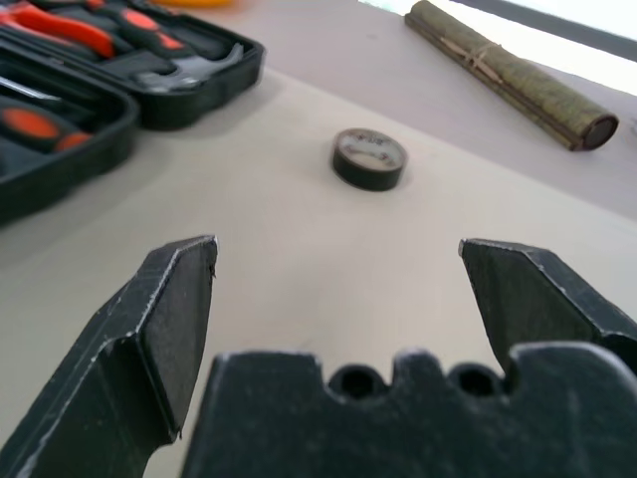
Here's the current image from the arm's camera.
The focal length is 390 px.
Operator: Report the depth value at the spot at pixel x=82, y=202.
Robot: Along the camera's viewing axis, the spot at pixel x=82, y=202 is 201 millimeters out.
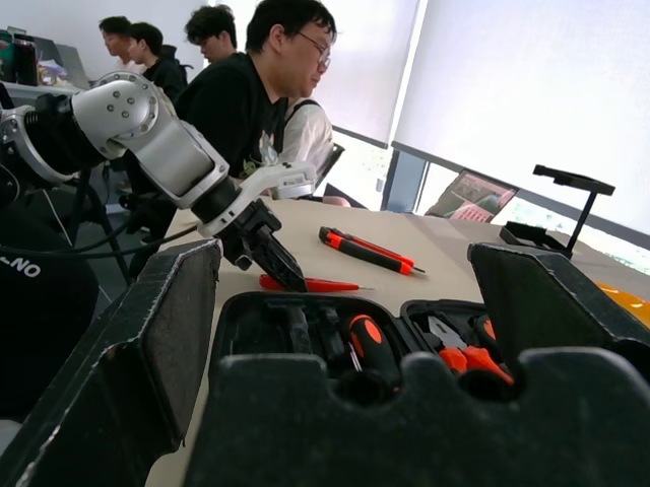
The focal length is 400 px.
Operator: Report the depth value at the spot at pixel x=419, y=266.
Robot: Along the camera's viewing axis, the spot at pixel x=419, y=266 is 540 millimeters out.
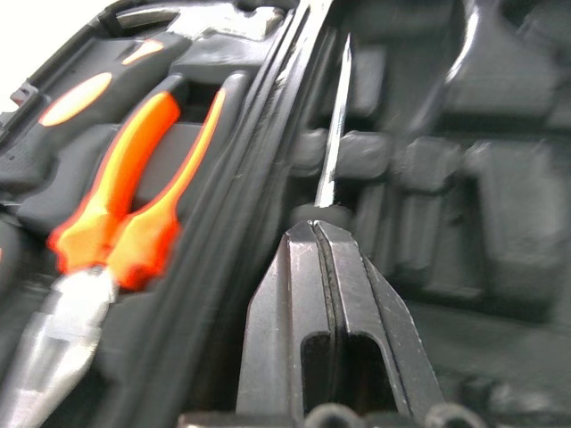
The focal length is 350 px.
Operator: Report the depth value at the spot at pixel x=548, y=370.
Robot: Along the camera's viewing axis, the spot at pixel x=548, y=370 is 89 millimeters out.
